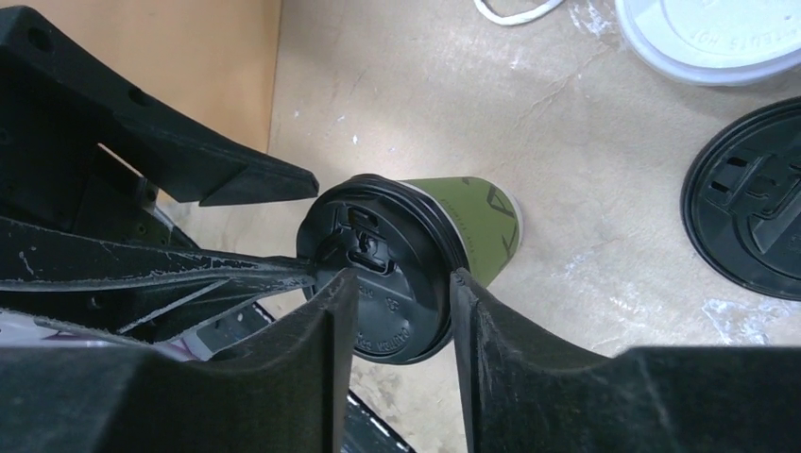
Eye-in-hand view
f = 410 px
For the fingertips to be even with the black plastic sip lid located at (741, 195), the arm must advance 4 cm.
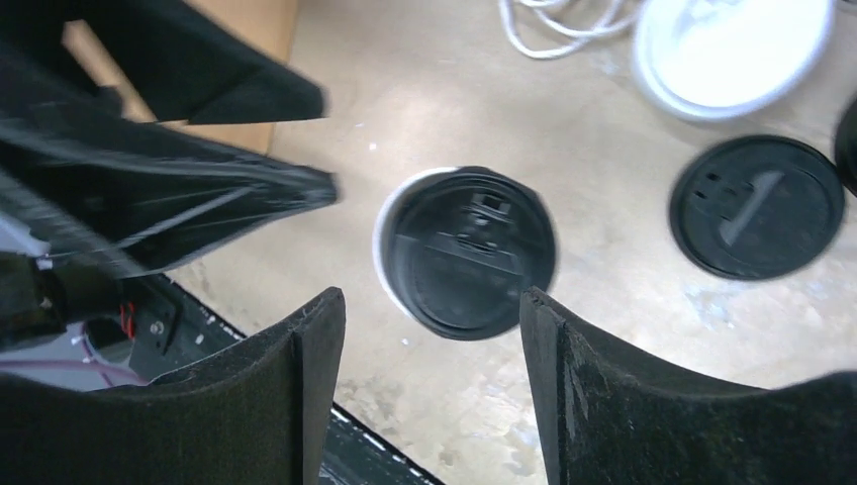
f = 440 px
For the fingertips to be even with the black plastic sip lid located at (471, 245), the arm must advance 6 cm.
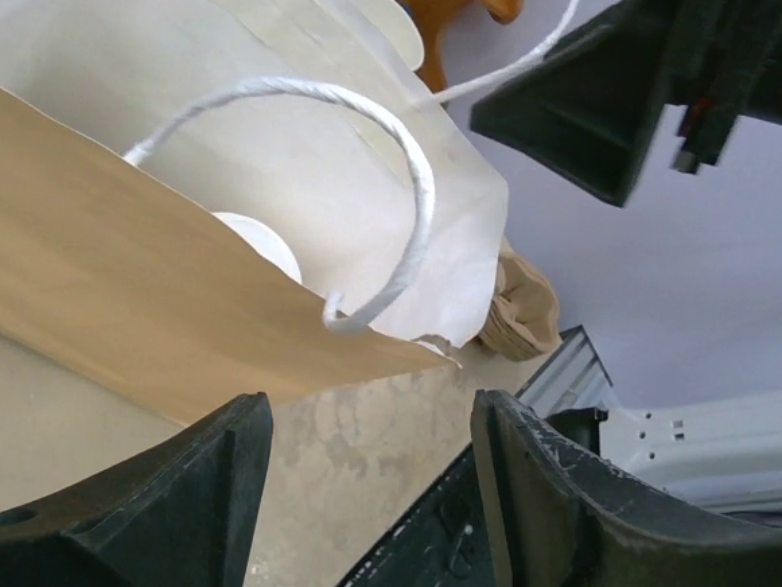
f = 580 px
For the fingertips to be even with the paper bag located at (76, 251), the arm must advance 10 cm.
